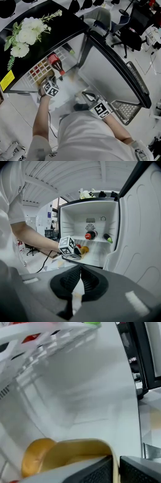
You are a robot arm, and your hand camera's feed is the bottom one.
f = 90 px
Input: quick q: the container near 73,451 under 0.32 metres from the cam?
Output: yep
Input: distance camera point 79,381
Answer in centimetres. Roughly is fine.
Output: 28 centimetres
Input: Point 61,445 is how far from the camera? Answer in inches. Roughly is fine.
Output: 6 inches
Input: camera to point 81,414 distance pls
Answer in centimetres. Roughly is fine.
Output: 26 centimetres
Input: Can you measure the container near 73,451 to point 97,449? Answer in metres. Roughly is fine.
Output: 0.04 metres
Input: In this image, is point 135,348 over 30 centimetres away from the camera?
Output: nope
